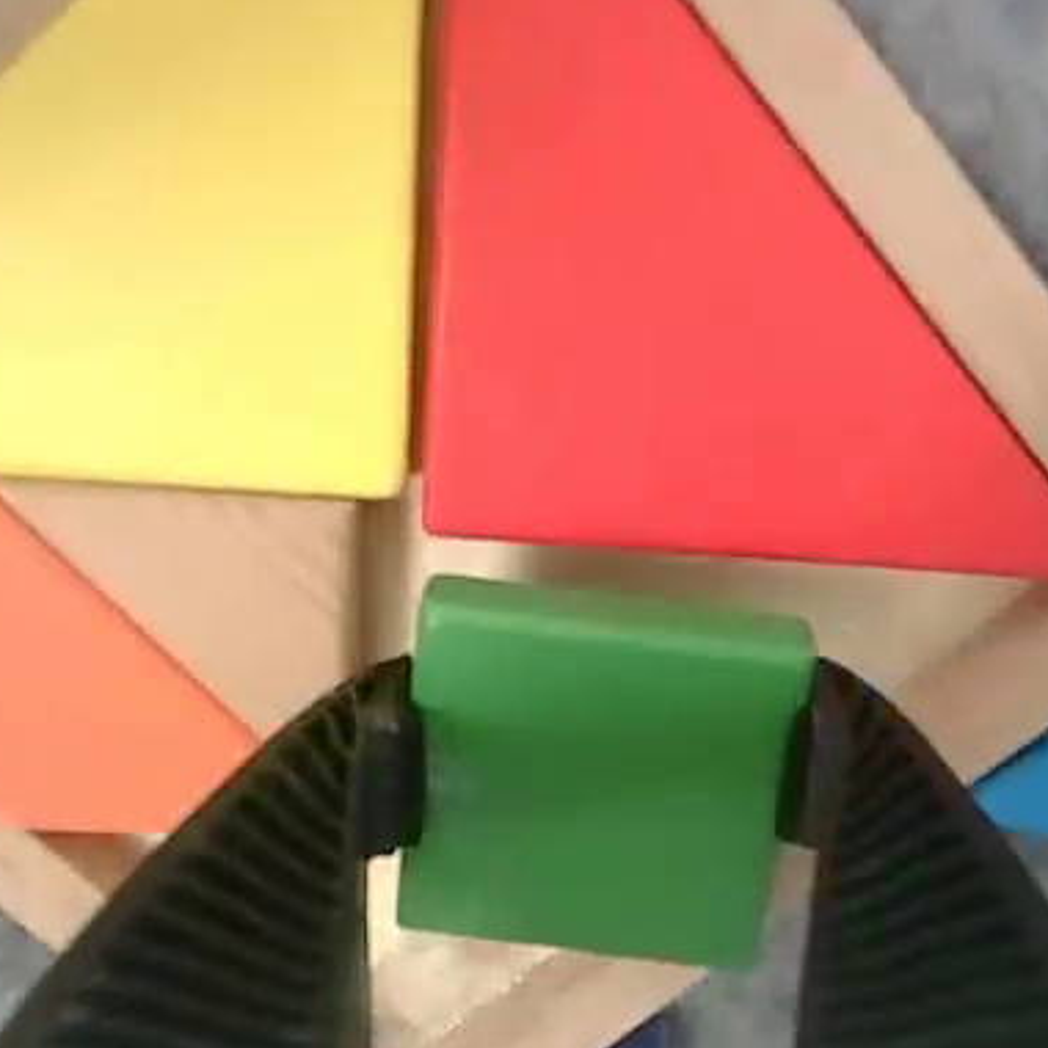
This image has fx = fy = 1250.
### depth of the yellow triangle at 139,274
11.1cm

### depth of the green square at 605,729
11.0cm

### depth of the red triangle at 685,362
11.5cm

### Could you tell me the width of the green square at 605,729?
3.1cm

